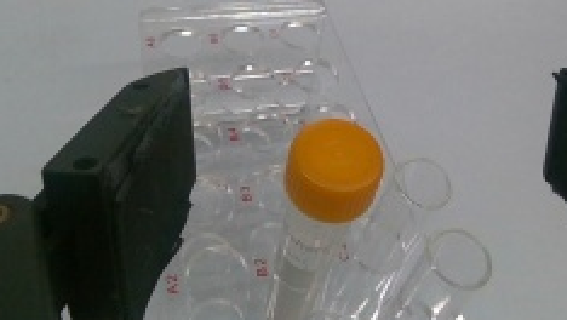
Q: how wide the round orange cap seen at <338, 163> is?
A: 2.0cm
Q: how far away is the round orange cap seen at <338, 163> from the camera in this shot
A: 11.2cm
